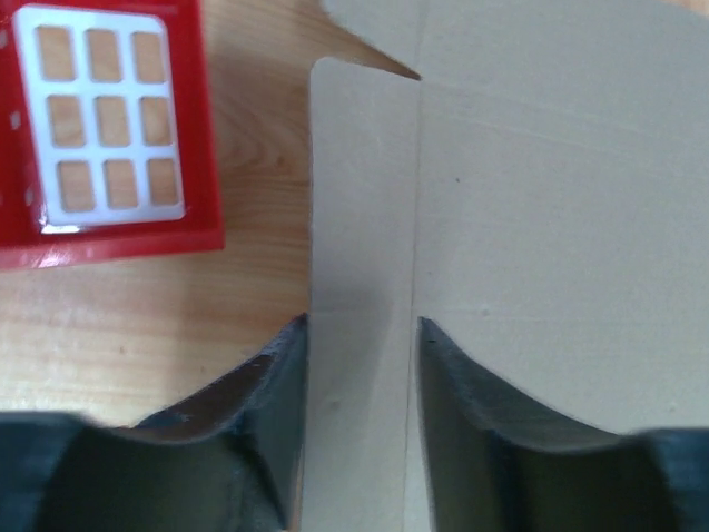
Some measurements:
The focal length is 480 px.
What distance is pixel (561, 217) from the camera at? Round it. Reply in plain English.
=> The camera sees pixel (561, 217) at a depth of 21 cm.
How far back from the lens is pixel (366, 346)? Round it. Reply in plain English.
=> Measured from the camera, pixel (366, 346) is 17 cm away.
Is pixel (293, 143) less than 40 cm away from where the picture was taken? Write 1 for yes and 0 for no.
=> 1
